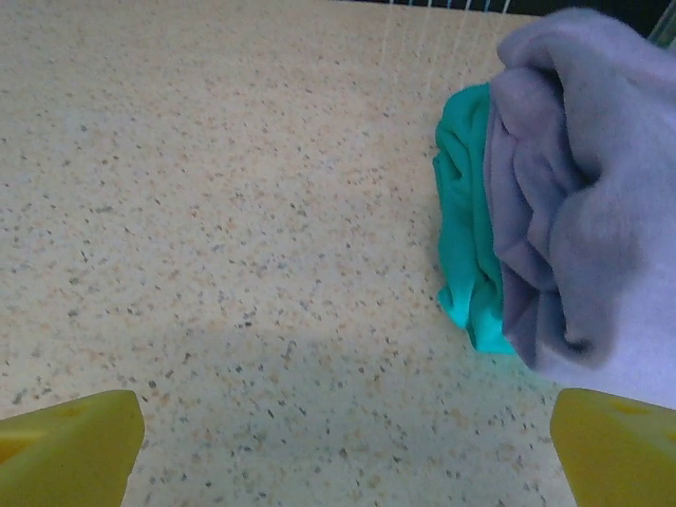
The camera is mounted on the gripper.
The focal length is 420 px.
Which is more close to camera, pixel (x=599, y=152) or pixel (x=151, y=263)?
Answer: Pixel (x=599, y=152).
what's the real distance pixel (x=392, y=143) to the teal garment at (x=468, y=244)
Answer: About 4.4 inches.
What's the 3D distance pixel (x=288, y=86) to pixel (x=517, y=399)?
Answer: About 9.6 inches.
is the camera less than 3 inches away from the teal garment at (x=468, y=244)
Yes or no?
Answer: No.
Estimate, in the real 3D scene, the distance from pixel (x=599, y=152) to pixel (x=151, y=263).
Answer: About 7.2 inches.
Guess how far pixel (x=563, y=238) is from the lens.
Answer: About 4.7 inches.
